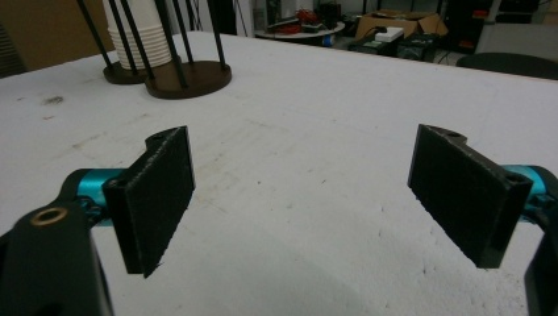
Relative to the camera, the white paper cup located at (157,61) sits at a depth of 39.6 centimeters.
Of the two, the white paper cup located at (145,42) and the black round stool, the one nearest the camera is the white paper cup.
